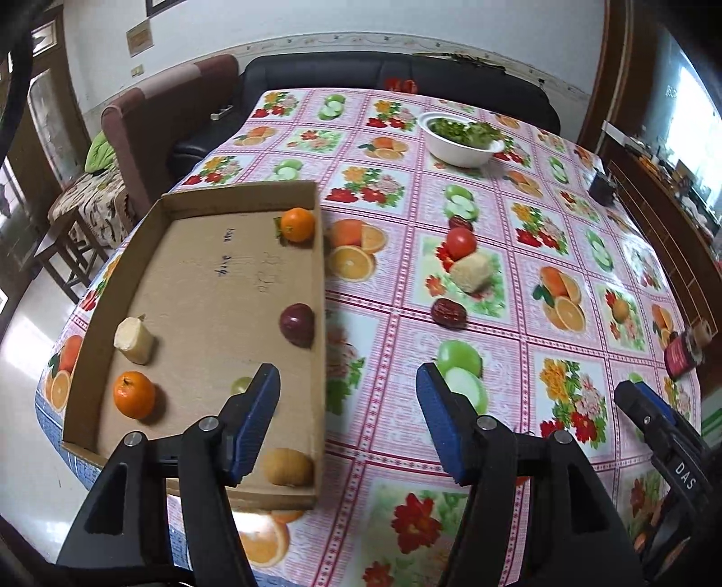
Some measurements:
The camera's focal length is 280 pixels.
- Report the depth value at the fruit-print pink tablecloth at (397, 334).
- 22.1 cm
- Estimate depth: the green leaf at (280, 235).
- 26.6 cm
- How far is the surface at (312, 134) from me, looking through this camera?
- 44.4 cm
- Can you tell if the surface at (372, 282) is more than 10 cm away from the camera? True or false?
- true
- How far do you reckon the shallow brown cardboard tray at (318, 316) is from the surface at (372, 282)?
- 7.7 cm
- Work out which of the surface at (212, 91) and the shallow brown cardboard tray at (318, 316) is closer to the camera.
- the shallow brown cardboard tray at (318, 316)
